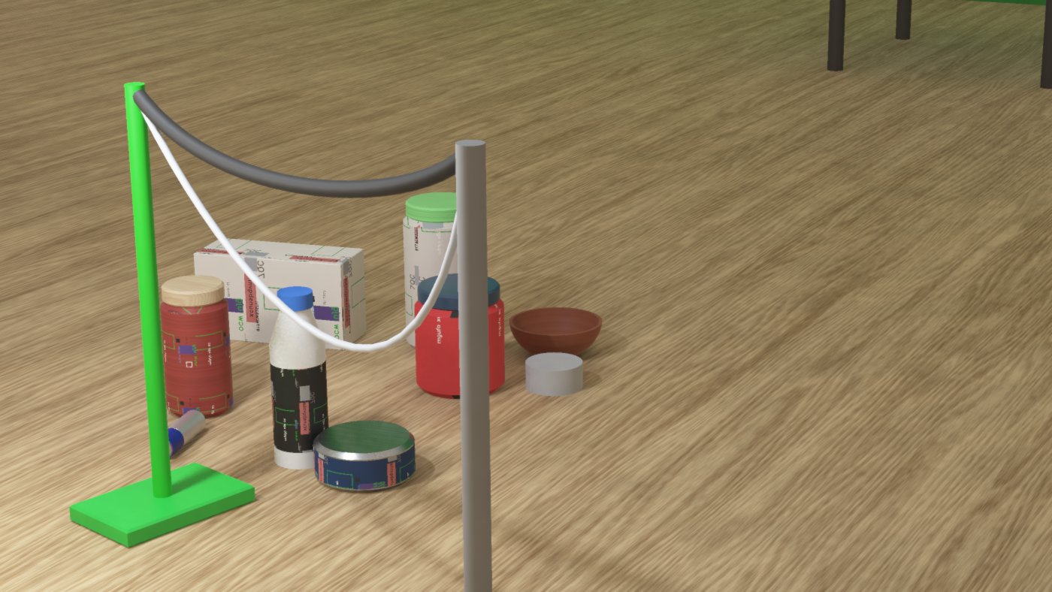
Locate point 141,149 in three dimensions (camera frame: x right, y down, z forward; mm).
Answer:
(-291, -111, 1453)

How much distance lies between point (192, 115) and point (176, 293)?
1.41m

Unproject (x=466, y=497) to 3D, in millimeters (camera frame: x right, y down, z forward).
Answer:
(-40, 134, 1272)

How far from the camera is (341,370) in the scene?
6.161ft

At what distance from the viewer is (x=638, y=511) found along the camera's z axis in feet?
5.05

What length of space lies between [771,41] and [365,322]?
1.92m

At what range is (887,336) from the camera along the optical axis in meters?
1.96

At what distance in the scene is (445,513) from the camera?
5.049 ft

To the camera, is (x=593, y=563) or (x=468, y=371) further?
(x=593, y=563)

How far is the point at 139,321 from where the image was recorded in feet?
6.67

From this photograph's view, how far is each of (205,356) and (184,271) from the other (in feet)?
1.66

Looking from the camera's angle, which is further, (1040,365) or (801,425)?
(1040,365)

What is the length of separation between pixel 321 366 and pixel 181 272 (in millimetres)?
641

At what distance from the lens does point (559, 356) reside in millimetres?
1834

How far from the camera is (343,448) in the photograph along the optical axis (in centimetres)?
158.1

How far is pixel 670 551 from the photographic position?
146.6 cm

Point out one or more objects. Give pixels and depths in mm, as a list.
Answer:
- jar (196, 345): 1723 mm
- cylinder (554, 374): 1794 mm

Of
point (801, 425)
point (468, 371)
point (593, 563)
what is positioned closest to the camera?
point (468, 371)
